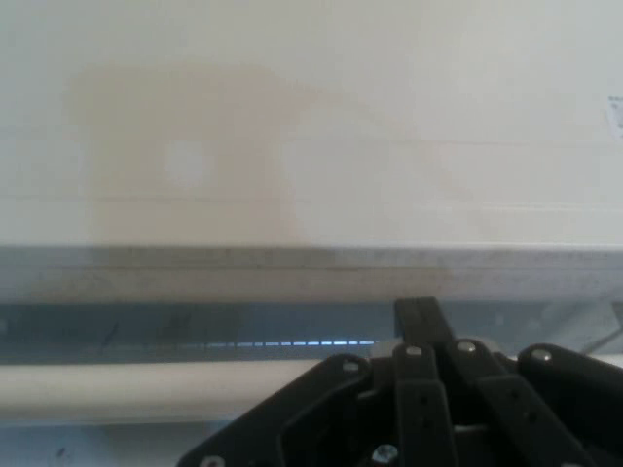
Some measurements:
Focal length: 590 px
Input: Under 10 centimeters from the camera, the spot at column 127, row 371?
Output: nope
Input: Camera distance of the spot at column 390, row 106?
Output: 27.1 centimeters
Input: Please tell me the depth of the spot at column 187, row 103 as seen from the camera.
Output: 25.9 centimeters
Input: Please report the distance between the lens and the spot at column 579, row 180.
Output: 26.4 centimeters
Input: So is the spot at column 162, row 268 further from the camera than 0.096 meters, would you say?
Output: yep
